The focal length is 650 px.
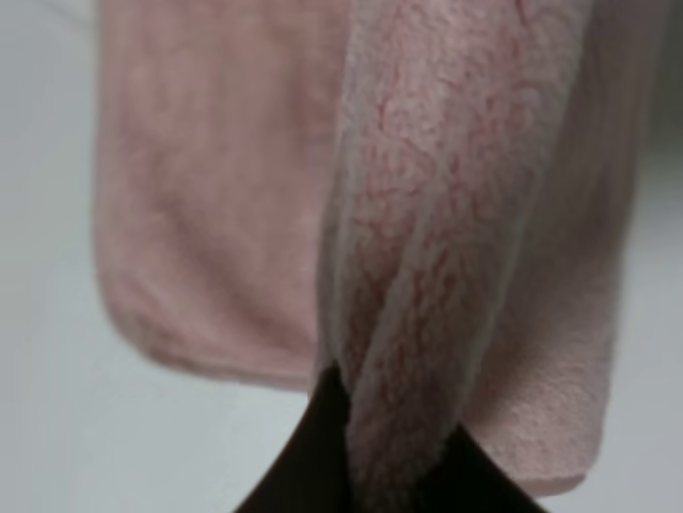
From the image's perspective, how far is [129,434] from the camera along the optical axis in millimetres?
223

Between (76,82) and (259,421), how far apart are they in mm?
120

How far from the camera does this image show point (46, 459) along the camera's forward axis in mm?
228

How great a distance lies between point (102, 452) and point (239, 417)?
0.166 ft

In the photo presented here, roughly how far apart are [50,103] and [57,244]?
44 mm

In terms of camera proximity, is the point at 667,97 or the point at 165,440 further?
the point at 165,440

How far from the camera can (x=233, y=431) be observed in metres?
0.216

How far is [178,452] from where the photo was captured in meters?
0.221

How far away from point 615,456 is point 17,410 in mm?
194

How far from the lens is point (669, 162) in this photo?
173 millimetres

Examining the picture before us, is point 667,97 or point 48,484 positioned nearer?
point 667,97

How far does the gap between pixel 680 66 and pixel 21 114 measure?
18.7 cm

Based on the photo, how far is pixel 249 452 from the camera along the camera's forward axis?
0.216 m

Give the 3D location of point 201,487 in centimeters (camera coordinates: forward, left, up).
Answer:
(21.8, 4.6, -7.8)

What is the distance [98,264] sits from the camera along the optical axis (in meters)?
0.209

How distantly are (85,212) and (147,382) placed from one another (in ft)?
0.196

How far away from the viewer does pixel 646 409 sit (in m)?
0.187

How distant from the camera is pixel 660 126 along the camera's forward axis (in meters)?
0.170

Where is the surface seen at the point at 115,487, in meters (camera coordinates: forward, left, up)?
(0.224, 0.077, -0.080)

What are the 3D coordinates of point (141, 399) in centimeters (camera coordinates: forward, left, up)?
(22.1, 6.7, -4.9)
